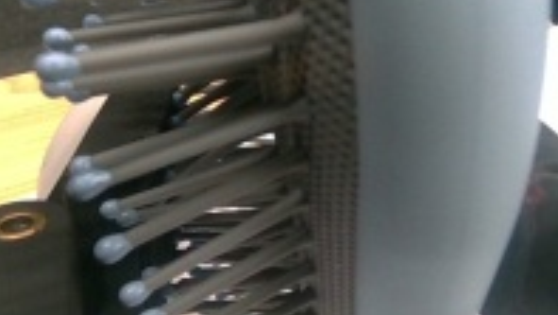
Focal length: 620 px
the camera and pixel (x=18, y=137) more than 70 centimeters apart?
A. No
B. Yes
A.
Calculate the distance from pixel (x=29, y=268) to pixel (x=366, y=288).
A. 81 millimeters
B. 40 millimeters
B.
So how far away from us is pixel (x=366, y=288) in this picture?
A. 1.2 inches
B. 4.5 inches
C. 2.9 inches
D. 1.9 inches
C.
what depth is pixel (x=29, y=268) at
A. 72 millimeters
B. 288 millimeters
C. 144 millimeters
A.
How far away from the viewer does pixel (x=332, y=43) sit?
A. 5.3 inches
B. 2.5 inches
B.
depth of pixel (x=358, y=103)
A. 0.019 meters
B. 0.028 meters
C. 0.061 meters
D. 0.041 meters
C.
